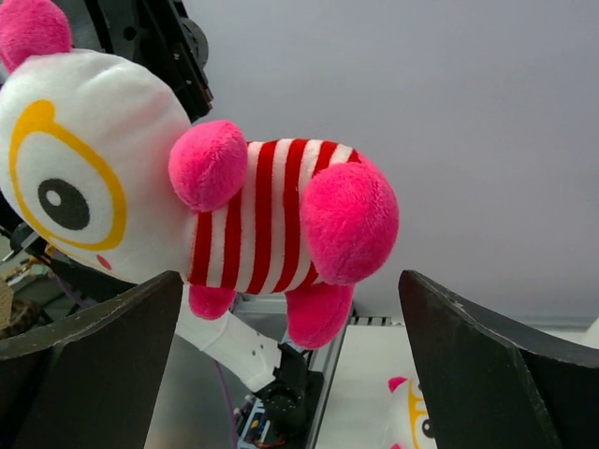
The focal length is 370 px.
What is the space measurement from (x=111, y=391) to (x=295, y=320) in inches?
3.47

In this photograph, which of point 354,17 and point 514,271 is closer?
point 354,17

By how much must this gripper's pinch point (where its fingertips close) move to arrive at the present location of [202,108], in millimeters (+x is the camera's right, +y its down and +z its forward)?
(-67, -107, 117)

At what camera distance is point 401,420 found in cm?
50.4

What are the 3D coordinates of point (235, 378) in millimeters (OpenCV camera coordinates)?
(-129, 303, 734)

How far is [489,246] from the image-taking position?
67.2 cm

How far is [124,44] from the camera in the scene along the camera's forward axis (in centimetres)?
22.0

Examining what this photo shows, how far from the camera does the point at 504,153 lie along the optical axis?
0.580m

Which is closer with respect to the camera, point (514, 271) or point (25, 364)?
point (25, 364)

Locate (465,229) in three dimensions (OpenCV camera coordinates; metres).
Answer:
(0.305, 0.004, 0.669)

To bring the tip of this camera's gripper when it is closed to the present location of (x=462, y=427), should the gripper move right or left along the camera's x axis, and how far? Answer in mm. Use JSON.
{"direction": "right", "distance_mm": 47}

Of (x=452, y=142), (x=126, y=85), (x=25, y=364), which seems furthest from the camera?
(x=452, y=142)

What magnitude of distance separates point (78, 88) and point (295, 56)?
0.538 m

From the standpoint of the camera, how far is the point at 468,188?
2.060 ft

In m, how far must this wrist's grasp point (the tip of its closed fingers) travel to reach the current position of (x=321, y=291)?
0.019

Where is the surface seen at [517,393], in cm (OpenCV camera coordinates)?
(4.3, 3.3, 7.2)

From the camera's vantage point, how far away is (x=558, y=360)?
0.209ft

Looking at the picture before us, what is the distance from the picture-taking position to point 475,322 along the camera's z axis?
0.092m

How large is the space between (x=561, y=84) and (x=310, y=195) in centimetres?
56.4

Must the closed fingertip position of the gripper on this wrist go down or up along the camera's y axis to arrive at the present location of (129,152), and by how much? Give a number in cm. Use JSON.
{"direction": "up", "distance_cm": 4.6}

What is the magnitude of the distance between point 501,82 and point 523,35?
0.063 m

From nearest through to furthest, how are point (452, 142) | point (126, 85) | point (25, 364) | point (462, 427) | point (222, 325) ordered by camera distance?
point (25, 364) → point (462, 427) → point (126, 85) → point (222, 325) → point (452, 142)

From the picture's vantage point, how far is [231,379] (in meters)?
0.737

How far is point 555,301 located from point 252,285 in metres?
0.745

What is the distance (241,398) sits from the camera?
689 mm

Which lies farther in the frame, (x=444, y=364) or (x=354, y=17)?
(x=354, y=17)

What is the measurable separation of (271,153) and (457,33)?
51.2 centimetres
